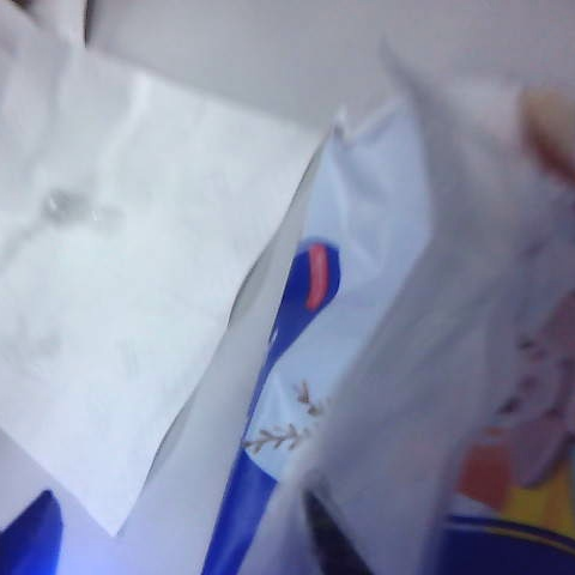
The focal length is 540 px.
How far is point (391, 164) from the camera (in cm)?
15.8
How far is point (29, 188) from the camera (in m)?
0.290
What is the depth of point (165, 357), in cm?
23.1
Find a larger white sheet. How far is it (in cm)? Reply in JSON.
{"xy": [77, 332], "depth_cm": 25.6}
